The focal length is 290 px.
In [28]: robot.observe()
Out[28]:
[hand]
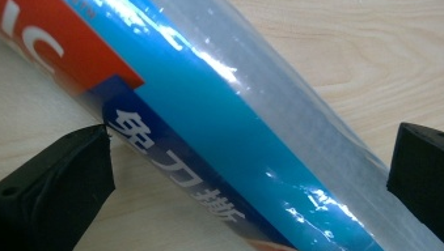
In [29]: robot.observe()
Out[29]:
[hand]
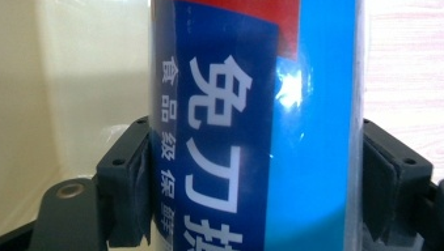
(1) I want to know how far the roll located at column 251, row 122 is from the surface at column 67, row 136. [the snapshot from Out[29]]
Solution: About 21.5 centimetres
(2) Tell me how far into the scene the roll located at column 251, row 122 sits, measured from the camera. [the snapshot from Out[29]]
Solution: About 5.8 centimetres
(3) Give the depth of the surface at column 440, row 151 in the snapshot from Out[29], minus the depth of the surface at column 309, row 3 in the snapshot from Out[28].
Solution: 17.8 centimetres
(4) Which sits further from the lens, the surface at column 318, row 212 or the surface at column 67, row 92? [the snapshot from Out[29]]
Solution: The surface at column 67, row 92
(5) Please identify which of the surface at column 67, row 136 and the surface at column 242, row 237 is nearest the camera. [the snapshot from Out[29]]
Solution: The surface at column 242, row 237
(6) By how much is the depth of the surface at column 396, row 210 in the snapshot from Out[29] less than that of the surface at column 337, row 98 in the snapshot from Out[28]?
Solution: 9.1 centimetres
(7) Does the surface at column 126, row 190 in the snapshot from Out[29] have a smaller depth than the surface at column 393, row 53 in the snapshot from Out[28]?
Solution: Yes
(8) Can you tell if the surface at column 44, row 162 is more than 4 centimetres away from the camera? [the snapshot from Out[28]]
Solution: Yes
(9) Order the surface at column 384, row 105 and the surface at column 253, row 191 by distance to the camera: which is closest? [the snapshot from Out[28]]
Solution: The surface at column 253, row 191
